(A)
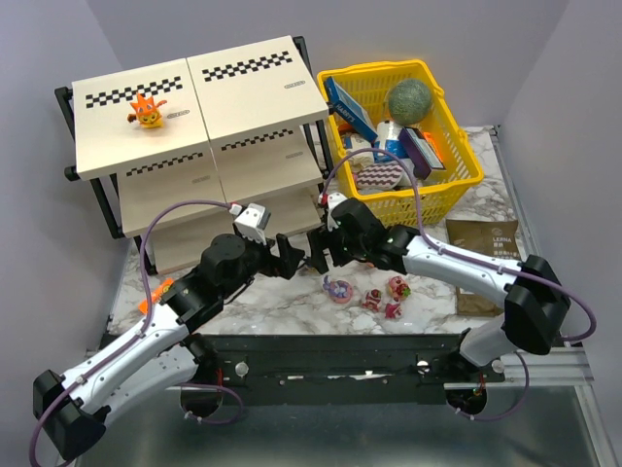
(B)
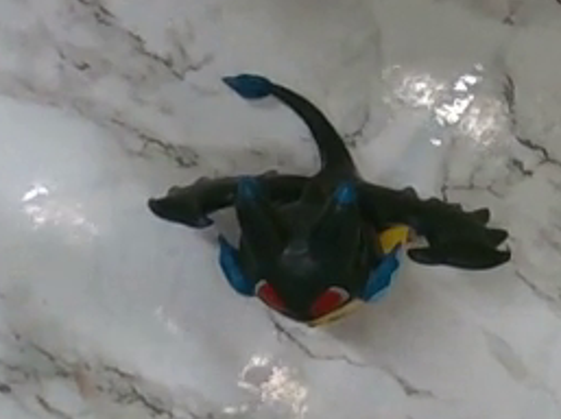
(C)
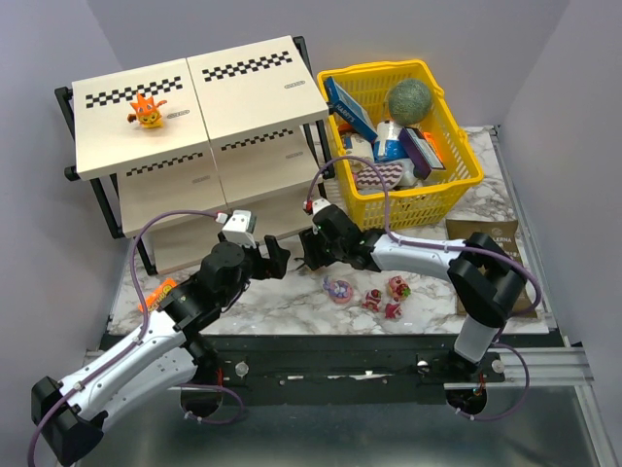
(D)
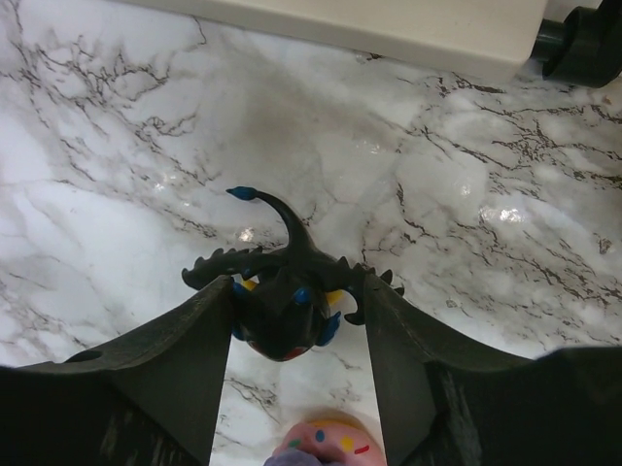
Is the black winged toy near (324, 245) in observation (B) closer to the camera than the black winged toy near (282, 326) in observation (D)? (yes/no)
No.
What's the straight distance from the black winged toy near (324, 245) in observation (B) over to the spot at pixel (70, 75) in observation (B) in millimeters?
123
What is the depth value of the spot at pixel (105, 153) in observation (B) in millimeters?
281
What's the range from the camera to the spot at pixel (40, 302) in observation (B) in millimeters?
285
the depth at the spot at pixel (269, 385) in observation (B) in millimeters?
265
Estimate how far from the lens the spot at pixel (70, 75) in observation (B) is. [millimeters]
285
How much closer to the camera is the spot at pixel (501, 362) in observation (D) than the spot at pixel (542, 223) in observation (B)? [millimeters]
180
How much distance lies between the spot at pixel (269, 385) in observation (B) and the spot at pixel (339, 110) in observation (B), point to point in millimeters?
87
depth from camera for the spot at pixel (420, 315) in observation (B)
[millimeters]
254
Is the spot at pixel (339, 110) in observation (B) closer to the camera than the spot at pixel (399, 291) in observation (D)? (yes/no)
No.
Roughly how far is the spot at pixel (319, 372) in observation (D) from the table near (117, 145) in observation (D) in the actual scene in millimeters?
161
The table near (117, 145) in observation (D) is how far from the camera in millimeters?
203
